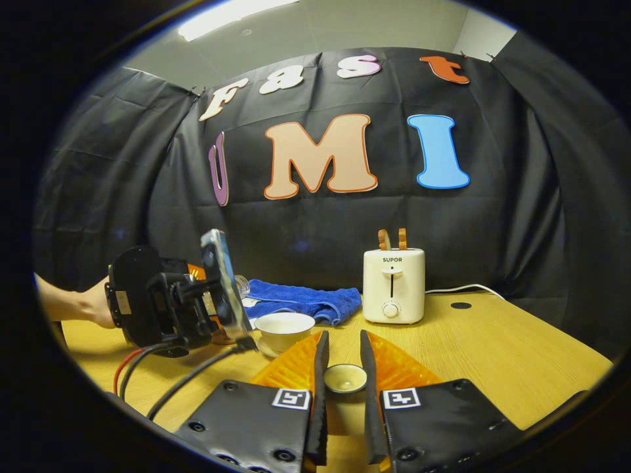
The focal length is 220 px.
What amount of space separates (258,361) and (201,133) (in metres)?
1.184

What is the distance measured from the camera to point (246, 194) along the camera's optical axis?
74.6 cm

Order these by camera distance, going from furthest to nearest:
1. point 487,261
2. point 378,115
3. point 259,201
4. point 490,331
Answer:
point 259,201 → point 378,115 → point 487,261 → point 490,331

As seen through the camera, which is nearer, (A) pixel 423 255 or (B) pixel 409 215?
(A) pixel 423 255

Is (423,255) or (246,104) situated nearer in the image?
(423,255)

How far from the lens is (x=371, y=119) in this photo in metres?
0.578

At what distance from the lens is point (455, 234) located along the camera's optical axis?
50.3 centimetres

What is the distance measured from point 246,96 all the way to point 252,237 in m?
0.802

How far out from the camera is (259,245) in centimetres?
75.4

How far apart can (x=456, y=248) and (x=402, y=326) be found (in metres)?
0.326

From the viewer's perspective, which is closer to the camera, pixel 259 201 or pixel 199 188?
pixel 259 201

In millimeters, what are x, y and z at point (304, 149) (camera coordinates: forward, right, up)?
(646, -45, 329)

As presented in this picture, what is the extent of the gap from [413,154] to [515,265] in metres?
0.524

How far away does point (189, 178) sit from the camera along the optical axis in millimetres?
899

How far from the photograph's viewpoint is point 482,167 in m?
0.453

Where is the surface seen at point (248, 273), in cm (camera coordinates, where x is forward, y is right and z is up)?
(79.4, -27.2, -16.4)

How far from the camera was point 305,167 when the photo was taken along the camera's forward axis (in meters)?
0.648

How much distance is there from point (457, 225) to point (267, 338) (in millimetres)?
569

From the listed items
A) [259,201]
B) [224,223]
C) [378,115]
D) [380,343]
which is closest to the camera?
[380,343]

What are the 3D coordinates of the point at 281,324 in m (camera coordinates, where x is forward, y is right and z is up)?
(0.289, -0.055, -0.149)

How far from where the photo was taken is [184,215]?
2.969 feet

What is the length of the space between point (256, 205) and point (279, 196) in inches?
4.13

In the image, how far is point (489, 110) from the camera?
0.416 meters
